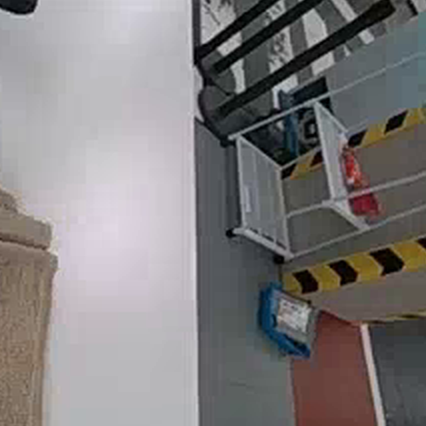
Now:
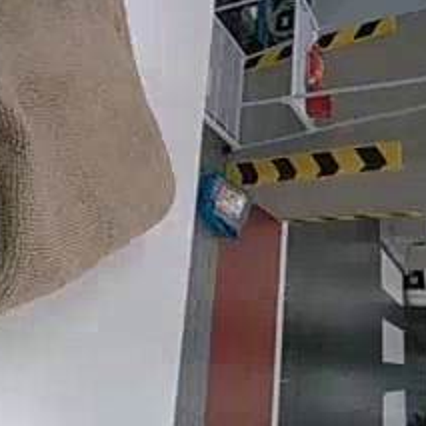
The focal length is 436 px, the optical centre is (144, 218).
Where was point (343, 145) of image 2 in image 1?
[401, 238]
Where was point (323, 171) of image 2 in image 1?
[386, 268]
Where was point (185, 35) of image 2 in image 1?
[162, 202]
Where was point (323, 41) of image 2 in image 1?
[353, 140]
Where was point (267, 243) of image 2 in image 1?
[346, 352]
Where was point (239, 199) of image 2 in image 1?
[301, 310]
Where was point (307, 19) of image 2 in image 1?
[330, 124]
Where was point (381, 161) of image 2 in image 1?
out of view
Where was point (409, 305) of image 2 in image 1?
out of view
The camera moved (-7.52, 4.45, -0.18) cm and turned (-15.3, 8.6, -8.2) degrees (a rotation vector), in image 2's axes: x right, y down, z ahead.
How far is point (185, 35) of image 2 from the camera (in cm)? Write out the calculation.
Match in image 1: (162, 202)
Lens distortion: small
With the camera's turn undone = (162, 202) rotated by (15.3, -8.6, 8.2) degrees = (106, 79)
Disparity in x = 106 - 185 = -79 px
Pixels from centre = 106 - 144 = -38 px
Depth = (focal length · move right - pixels from centre · move ahead) / disparity = (436 · (-7.52) - (-38) · (-0.18)) / (-79) = (-3278.72 - 6.84) / (-79) = -3285.56 / (-79) = 41.6 cm
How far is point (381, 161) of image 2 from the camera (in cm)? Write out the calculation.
Match in image 1: out of view, so can't triangulate
Depth ≈ 182.0 cm
